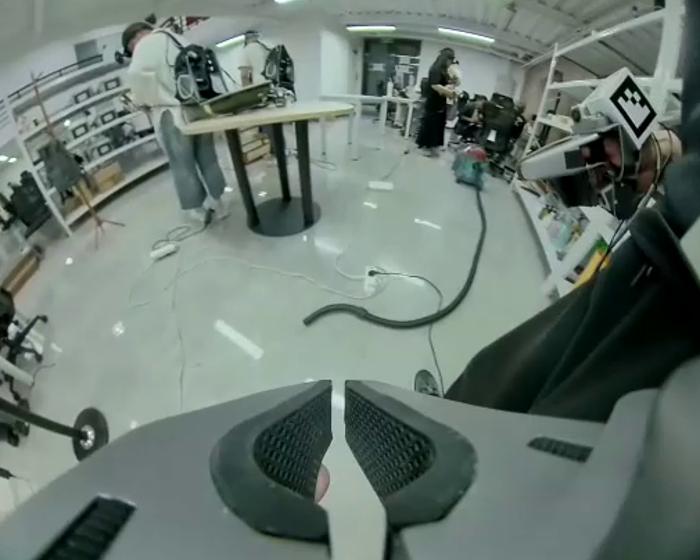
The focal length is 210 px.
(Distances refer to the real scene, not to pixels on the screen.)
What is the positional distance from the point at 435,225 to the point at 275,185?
5.263 ft

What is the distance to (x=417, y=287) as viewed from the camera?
119.2cm

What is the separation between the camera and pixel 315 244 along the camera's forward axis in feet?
4.517

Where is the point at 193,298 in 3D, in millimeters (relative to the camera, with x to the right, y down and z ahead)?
(-896, 111, 1023)

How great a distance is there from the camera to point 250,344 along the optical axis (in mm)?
893

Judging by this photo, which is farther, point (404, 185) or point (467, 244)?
point (404, 185)

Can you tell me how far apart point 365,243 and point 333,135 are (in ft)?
10.945

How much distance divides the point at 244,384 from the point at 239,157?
127.6cm

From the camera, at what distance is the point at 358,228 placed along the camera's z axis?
1.531 metres

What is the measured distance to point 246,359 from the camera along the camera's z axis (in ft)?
2.770

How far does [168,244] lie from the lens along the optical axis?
1232 mm

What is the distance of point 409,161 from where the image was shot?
8.898ft

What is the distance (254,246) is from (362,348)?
98.5 centimetres

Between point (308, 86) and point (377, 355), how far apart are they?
6360mm

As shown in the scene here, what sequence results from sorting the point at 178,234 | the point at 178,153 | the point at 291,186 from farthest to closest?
the point at 291,186 > the point at 178,234 > the point at 178,153

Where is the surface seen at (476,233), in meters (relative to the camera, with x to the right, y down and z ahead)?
(1.077, -0.391, 1.631)

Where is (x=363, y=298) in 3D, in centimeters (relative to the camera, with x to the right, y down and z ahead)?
(7.5, 10.0, 111.6)

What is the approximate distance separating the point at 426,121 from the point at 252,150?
289.2 centimetres

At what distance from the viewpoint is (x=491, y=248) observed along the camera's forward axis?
1518 mm

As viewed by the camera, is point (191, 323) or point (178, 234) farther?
point (178, 234)

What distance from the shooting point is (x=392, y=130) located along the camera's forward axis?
13.655 ft

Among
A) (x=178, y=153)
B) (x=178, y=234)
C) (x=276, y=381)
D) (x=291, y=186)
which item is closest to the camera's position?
(x=276, y=381)

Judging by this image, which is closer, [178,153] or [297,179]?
[178,153]
